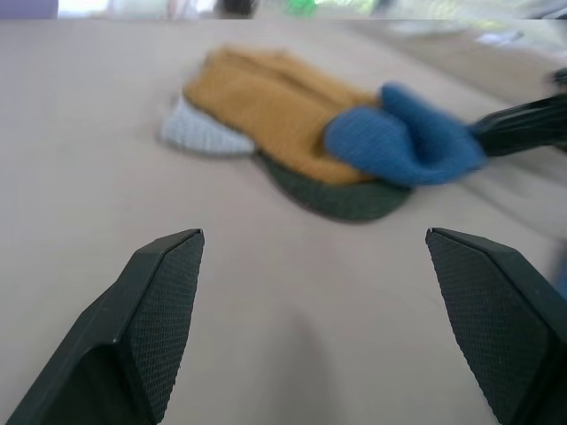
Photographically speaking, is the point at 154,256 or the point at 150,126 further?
the point at 150,126

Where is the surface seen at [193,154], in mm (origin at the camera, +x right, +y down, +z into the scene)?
(-59, -40, 226)

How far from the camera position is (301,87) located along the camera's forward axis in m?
0.279

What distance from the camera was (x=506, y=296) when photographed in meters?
0.066

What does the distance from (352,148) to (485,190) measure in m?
0.112

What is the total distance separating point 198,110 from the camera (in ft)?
0.809

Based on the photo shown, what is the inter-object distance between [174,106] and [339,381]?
0.759ft

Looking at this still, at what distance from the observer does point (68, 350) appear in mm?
56

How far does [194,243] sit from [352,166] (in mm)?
136

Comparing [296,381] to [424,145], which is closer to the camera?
[296,381]

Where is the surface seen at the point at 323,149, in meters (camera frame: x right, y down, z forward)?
(0.024, -0.041, 0.215)

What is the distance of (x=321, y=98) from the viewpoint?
0.273 metres

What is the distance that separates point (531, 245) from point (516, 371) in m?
0.177

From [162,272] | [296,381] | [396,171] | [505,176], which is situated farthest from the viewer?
[505,176]

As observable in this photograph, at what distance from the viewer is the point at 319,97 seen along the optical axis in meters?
0.274

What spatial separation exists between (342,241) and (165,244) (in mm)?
119

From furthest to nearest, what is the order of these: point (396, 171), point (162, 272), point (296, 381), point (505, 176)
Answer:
point (505, 176) → point (396, 171) → point (296, 381) → point (162, 272)

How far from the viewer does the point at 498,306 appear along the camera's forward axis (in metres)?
0.069

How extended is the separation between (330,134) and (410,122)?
63mm

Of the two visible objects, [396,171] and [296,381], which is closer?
[296,381]

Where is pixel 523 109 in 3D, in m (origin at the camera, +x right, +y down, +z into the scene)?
(0.166, -0.075, 0.240)

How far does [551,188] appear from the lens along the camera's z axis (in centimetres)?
25.9

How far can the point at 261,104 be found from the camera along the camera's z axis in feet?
0.792
